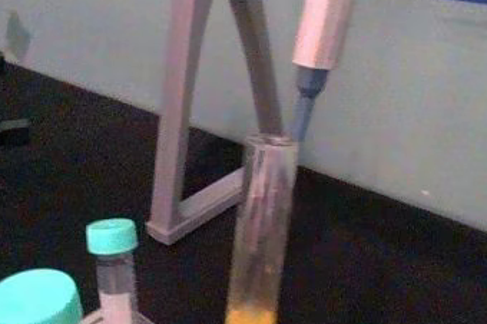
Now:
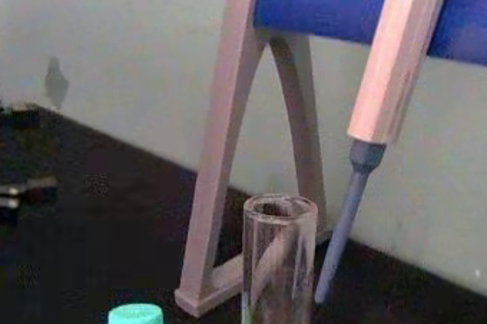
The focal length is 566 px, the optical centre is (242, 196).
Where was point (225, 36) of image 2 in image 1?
out of view
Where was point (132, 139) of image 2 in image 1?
[96, 88]
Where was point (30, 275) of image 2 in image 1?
[8, 218]
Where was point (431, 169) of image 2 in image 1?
[379, 98]
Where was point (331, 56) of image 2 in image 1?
out of view
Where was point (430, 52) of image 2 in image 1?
out of view
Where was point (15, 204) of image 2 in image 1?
out of view
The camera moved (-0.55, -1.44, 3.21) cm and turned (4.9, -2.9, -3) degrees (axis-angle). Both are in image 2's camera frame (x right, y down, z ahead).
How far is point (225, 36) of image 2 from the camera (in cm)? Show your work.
Same point in image 1: out of view, so can't triangulate
Depth ≈ 36.9 cm
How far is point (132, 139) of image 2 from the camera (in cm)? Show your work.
Same point in image 1: (96, 88)
Lens distortion: small
With the camera's turn undone = (96, 88) rotated by (-4.9, 2.9, 3) degrees = (132, 132)
Disparity in y = 132 - 139 = -7 px, too small to triangulate
Depth ≈ 72.8 cm
